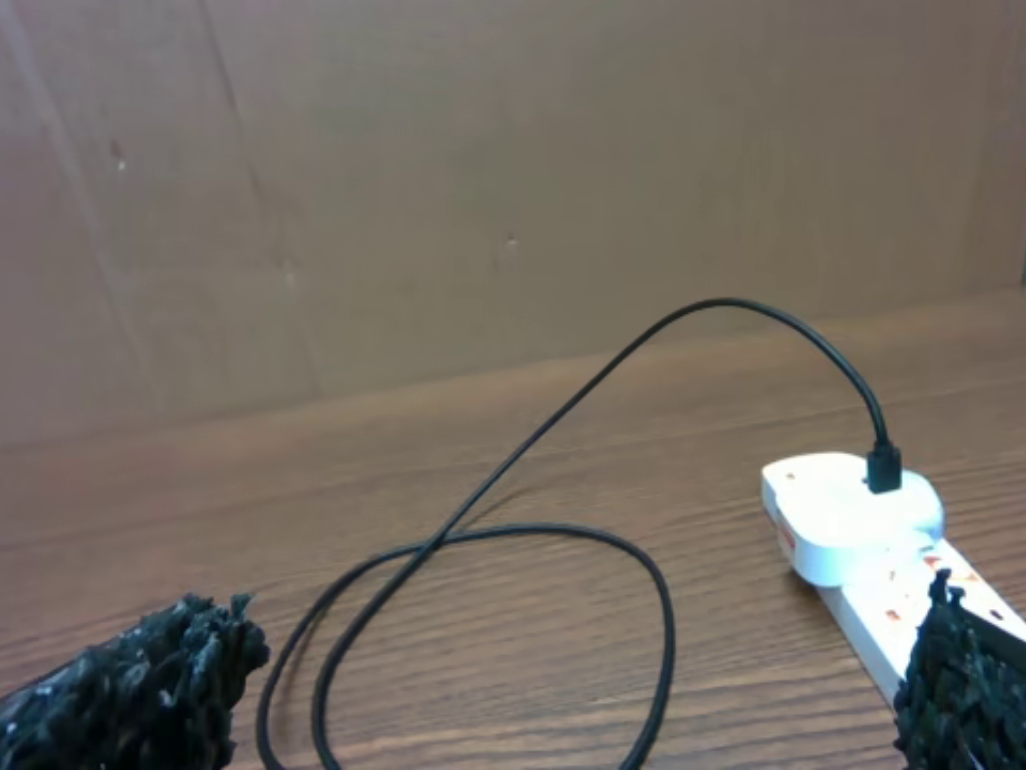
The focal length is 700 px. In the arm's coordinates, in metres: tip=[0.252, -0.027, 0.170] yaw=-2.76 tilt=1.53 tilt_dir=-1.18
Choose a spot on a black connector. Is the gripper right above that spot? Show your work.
Black connector: pixel (883, 458)
Where the gripper would land: below the picture
Error right in the picture ~ 0.119 m
Error up in the picture ~ 0.186 m
Picture right, in the arm's axes = (cos(yaw), sin(yaw)) = (cos(-2.76), sin(-2.76)) = (-0.928, -0.372)
Picture up, in the arm's axes = (-sin(yaw), cos(yaw)) = (0.372, -0.928)
Move = error right * picture right + error up * picture up = 0.119 * (-0.928, -0.372) + 0.186 * (0.372, -0.928) = (-0.041, -0.217) m
Target = tip + move = (0.252, -0.027) + (-0.041, -0.217) = (0.211, -0.244) m
Length of the move = sqrt((-0.041)**2 + (-0.217)**2) = 0.221 m
Lined up (within 0.02 m)? 0.221 >= 0.02, so no
